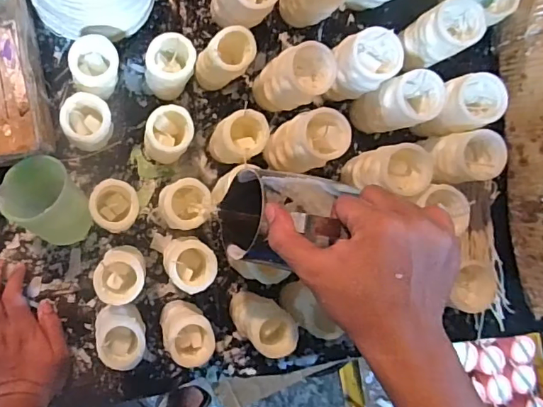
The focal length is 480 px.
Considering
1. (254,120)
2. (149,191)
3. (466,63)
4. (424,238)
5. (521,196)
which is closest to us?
(424,238)

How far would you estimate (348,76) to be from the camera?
57.4 cm

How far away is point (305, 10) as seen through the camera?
0.582 m

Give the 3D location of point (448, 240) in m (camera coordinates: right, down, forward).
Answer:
(0.120, 0.025, 0.369)

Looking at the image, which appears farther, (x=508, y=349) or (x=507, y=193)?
(x=508, y=349)

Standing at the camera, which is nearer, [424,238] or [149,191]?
[424,238]

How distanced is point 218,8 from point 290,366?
0.458 metres

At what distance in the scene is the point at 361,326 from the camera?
356mm

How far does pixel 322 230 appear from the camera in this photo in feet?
1.267

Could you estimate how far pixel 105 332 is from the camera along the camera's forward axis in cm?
46.8

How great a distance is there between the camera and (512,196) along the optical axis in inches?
27.25

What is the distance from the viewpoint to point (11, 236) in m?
0.525

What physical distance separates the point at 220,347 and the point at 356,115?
352 mm

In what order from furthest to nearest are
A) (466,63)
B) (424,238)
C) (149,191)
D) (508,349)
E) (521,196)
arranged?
(508,349)
(466,63)
(521,196)
(149,191)
(424,238)

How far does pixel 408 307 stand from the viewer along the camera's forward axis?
35.3cm

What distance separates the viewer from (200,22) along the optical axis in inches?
23.61

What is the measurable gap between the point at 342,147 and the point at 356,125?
5.22 inches

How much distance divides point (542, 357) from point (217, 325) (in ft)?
3.594

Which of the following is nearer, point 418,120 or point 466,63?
point 418,120

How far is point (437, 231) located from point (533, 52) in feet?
1.298

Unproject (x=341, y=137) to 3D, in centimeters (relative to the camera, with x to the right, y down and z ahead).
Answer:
(7.1, -7.3, 54.5)

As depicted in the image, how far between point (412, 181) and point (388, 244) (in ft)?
0.846

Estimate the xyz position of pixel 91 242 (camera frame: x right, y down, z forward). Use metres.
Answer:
(-0.222, 0.048, 0.555)
